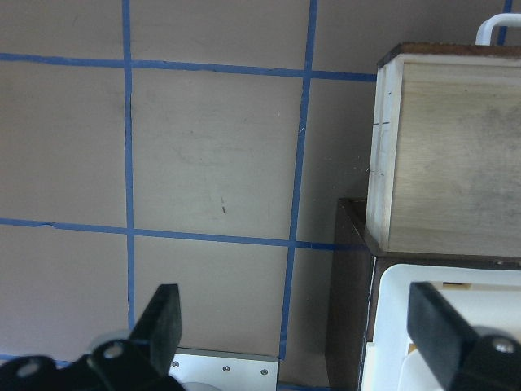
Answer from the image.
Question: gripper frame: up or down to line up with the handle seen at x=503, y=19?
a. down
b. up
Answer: b.

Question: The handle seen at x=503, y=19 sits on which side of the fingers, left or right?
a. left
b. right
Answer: b.

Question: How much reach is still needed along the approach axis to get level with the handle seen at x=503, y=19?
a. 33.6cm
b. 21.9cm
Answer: b.

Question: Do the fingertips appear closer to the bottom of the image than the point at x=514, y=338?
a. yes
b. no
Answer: b.

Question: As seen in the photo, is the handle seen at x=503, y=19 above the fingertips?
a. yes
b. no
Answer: a.

